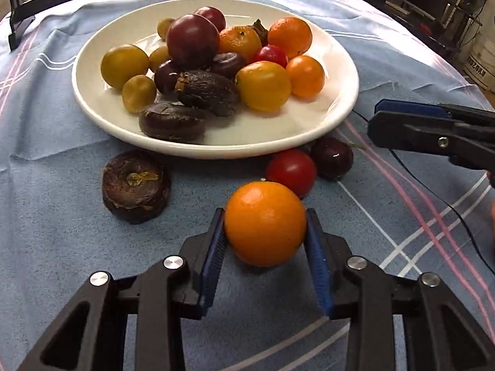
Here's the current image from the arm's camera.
> Is it true that the dark plum is anywhere but the right half of the image?
no
> With a barrier placed midway between the brown wrinkled fruit located at (135, 186) and the dark plum, which side of it in the image, left or right, would the arm reach to grab the dark plum?
right
> If the orange located at (265, 223) and the brown wrinkled fruit located at (135, 186) swapped places, would the orange located at (265, 223) end up farther left in the picture?
yes
> Suppose scene points in front of the lens get negative z values. Which object's z is the maximum of the two, the orange located at (265, 223) or the dark plum?
the orange
> Suppose a depth sensor's output is colored so far things are bright and near things are dark. Which of the dark plum or the orange located at (265, 223) shows up darker?
the orange
